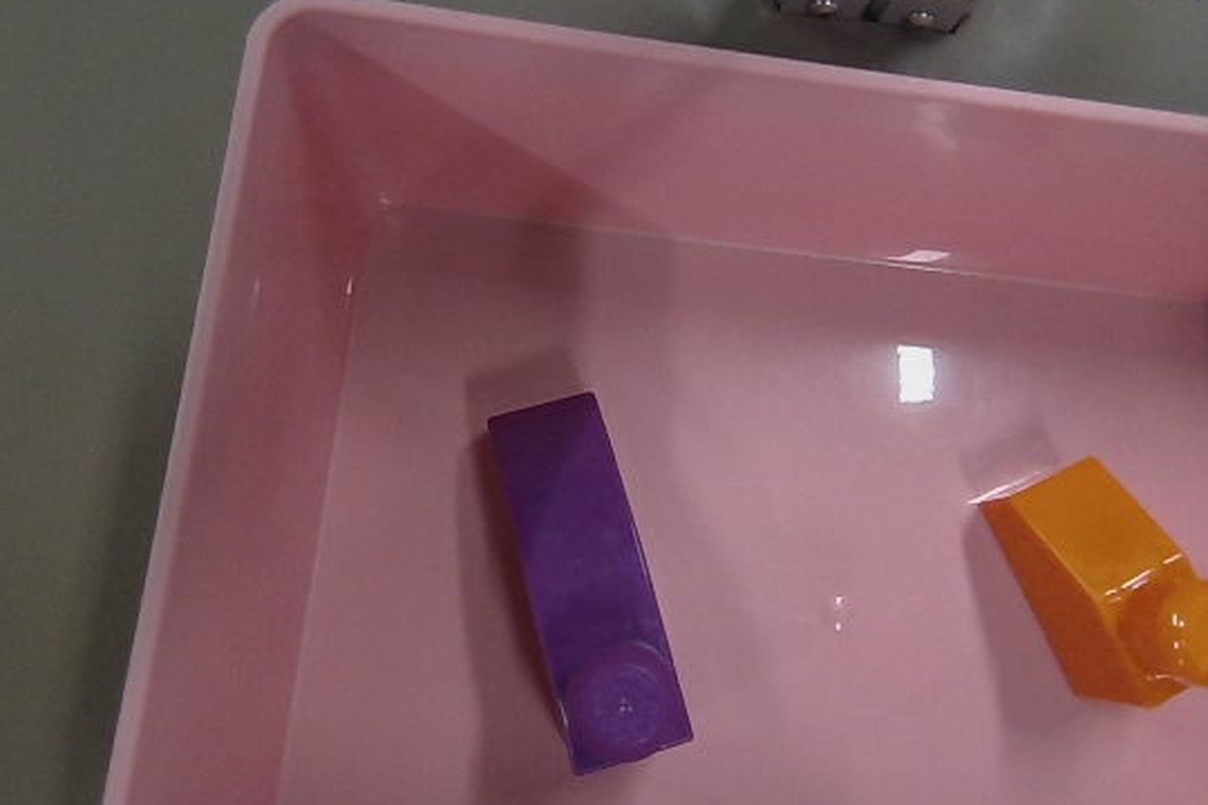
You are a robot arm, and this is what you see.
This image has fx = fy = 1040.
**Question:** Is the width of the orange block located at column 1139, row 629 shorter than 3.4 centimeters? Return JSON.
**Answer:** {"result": false}

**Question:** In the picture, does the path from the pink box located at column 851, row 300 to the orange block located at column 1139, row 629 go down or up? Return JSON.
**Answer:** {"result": "down"}

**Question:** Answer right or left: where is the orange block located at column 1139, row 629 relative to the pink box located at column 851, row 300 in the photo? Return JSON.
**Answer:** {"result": "right"}

